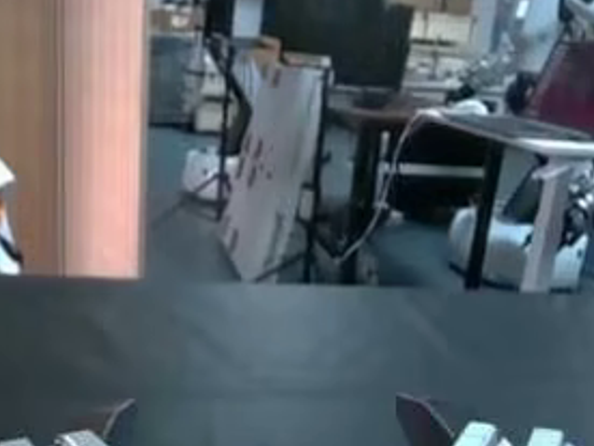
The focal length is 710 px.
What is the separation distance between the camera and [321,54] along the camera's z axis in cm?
229.6

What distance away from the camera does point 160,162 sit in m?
4.641

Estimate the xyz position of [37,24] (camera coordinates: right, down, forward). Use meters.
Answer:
(-0.662, -0.502, 1.763)

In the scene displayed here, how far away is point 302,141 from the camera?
2.527 m

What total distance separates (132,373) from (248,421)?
0.092 metres

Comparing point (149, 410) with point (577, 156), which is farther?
point (577, 156)

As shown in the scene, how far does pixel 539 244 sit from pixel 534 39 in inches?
52.34

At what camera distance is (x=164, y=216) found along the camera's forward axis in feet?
11.869

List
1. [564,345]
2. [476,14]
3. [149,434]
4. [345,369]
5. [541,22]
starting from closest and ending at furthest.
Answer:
[149,434], [345,369], [564,345], [541,22], [476,14]

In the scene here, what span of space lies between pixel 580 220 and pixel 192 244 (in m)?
1.729

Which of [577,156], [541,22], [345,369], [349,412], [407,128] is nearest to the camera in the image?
[349,412]

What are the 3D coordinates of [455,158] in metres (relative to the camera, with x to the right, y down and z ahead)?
(0.897, -0.367, 4.167)

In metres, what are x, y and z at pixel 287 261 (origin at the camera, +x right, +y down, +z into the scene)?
(-0.044, 0.148, 2.678)

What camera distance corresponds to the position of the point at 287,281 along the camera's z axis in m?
2.672

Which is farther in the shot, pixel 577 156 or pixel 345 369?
pixel 577 156

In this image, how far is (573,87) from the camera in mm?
1964

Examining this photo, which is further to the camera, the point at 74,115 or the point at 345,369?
the point at 74,115

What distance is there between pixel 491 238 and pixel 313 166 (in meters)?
0.940

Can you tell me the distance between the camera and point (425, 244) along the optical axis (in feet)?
11.942

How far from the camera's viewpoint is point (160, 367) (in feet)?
1.589

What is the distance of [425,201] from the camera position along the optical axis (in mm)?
4189

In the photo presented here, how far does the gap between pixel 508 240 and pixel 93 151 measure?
6.027 ft

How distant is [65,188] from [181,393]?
1567mm
